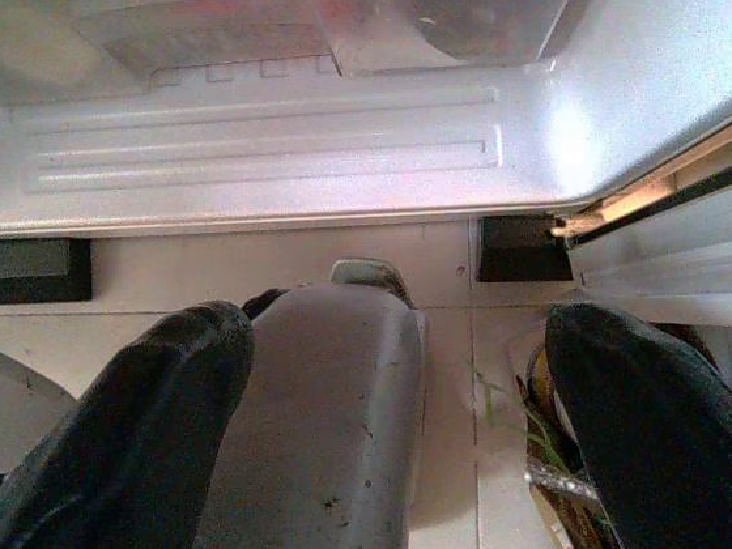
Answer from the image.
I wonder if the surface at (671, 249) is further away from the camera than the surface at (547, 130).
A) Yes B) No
B)
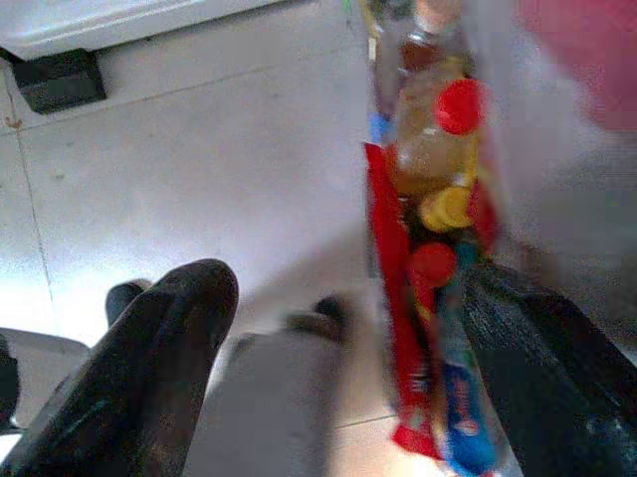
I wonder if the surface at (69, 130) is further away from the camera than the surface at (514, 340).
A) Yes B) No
A)
